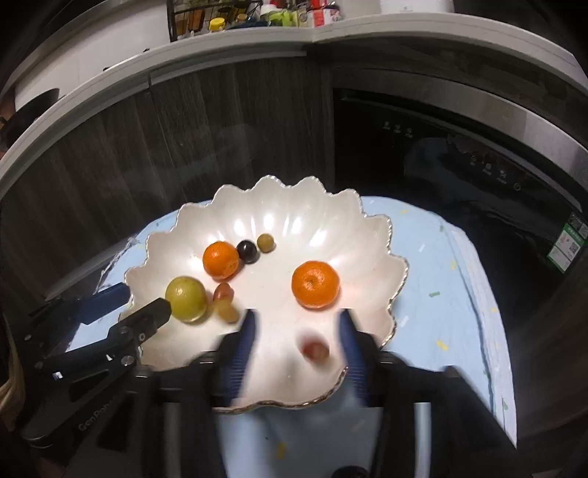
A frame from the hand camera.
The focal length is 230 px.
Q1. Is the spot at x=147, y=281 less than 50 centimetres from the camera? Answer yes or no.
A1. yes

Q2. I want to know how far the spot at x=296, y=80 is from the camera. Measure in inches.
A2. 16.7

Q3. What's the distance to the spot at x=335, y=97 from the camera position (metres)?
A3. 0.445

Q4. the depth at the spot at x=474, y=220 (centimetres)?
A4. 31.0

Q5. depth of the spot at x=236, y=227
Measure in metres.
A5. 0.304

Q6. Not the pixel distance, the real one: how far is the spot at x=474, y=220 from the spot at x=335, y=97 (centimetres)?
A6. 41.1

